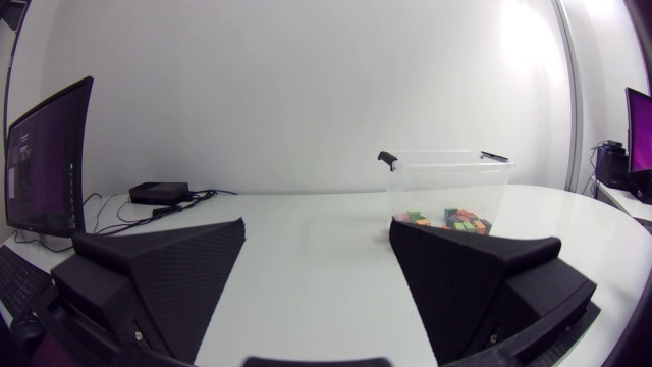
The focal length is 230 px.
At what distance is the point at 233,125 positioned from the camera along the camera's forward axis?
2.558 feet

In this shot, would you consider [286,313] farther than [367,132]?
No

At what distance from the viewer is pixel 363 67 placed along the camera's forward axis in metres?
0.724

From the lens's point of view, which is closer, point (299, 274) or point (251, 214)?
point (299, 274)

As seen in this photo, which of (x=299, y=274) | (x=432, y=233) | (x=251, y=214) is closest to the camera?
(x=432, y=233)

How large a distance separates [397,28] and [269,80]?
0.498 meters

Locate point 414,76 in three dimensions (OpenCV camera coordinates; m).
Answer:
(0.345, -0.316, 0.723)

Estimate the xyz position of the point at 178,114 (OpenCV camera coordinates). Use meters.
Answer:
(-0.539, -0.202, 0.774)

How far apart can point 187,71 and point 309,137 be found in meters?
0.541

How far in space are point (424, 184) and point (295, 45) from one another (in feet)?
2.025

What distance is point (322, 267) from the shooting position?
0.384m

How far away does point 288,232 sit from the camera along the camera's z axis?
1.710 feet

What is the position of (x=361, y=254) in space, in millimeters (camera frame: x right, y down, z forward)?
(87, 171, 420)

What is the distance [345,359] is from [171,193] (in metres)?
0.729

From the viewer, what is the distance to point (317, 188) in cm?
81.6

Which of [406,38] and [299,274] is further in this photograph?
[406,38]

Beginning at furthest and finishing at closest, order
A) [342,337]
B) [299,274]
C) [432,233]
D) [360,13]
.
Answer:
[360,13] → [299,274] → [342,337] → [432,233]

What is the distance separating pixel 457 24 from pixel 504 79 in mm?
312

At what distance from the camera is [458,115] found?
74.3 centimetres

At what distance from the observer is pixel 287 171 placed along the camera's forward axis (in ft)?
2.651

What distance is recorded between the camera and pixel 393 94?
29.12 inches

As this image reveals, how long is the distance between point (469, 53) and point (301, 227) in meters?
0.886

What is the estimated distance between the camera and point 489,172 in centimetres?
34.5
